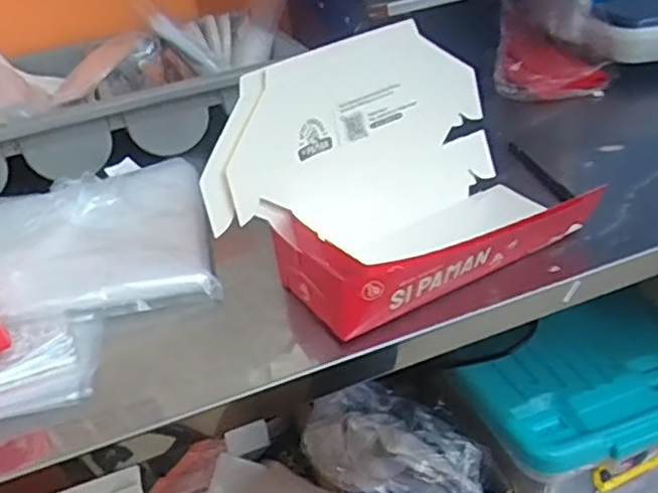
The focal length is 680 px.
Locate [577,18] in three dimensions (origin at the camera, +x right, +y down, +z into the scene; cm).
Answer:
(33.7, -31.0, 92.9)

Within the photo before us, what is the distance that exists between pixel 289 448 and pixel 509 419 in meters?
0.415

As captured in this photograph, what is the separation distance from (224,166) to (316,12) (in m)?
0.473

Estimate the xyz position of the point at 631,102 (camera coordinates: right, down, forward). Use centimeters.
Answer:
(38.3, -18.3, 86.6)

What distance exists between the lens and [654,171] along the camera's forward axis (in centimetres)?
97.5

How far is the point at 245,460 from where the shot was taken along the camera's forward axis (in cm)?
122.4

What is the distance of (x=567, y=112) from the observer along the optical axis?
2.869 ft

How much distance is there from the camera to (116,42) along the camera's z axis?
0.896 metres

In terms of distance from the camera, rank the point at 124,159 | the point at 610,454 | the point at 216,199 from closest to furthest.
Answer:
1. the point at 216,199
2. the point at 124,159
3. the point at 610,454

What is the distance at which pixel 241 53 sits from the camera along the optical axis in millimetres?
943

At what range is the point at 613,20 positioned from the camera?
87.9 cm

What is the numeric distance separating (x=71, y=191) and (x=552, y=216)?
48.4 centimetres

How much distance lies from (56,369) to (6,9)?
66.5 cm

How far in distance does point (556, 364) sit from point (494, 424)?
15.7 centimetres

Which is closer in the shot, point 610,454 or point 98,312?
point 98,312

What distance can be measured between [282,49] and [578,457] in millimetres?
696

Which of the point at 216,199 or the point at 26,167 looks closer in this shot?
the point at 216,199

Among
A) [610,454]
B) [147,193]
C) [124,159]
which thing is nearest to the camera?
[147,193]

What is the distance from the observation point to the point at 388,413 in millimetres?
1106

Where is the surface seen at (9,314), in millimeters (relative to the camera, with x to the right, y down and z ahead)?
(-271, 58, 579)

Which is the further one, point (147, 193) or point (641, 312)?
point (641, 312)

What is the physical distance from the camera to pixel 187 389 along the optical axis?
1.738ft

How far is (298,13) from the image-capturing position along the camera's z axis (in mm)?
968
